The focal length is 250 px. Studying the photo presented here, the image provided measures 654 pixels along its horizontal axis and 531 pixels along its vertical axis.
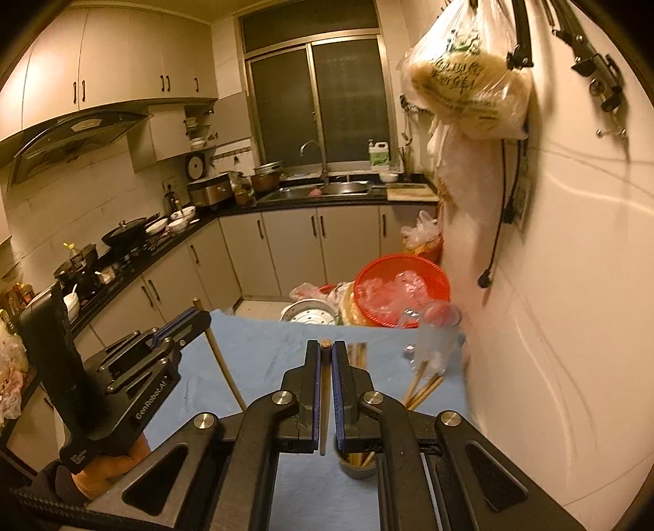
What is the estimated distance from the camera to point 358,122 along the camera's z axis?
1615 mm

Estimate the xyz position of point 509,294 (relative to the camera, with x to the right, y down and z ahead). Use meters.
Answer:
(0.414, 0.027, 0.441)

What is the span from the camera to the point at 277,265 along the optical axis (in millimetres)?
1723

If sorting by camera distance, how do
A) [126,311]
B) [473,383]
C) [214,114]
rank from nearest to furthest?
[473,383] → [126,311] → [214,114]

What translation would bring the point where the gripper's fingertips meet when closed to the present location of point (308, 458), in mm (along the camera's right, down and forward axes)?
(-24, 263, 220)

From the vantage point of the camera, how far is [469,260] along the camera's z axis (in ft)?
2.43

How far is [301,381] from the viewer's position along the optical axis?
92 mm

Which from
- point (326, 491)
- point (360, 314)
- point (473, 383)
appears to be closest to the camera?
point (326, 491)

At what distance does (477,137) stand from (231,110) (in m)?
1.99

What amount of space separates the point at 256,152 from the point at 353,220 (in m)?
1.11

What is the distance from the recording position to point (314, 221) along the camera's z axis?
1.47 m

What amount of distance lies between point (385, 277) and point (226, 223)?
1.20 meters

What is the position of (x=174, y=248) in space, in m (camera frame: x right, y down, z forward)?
(-0.830, -0.188, 1.232)

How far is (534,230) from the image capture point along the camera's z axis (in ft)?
1.07

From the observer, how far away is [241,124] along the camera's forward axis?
1676 mm

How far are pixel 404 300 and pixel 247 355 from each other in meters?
0.48

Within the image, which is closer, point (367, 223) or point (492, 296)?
point (492, 296)

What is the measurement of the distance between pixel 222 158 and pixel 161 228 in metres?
0.88

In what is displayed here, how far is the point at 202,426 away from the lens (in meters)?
0.06

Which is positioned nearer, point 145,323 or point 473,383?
point 473,383

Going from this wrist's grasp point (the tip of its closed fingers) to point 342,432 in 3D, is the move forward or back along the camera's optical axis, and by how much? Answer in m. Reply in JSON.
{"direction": "back", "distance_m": 0.062}

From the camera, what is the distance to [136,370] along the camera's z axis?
0.12m

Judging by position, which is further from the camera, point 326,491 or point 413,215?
point 413,215

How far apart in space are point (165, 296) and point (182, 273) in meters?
0.19

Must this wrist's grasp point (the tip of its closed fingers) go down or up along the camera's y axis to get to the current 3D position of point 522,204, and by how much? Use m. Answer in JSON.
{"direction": "up", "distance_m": 0.188}

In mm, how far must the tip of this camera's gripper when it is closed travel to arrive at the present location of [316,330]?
496

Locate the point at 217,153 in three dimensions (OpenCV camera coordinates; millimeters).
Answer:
(-916, -1131, 1853)
